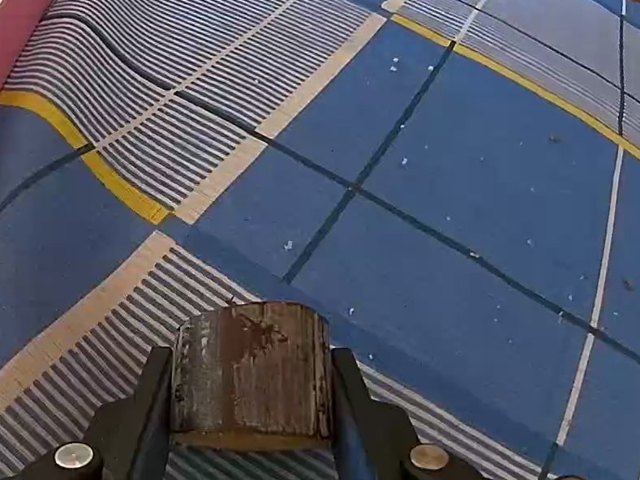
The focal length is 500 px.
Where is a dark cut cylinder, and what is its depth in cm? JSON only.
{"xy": [253, 369], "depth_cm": 9.5}
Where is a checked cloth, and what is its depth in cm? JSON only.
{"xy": [423, 150], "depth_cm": 17.5}
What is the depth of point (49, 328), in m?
0.118
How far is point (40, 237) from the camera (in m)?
0.134
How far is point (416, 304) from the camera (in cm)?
14.0
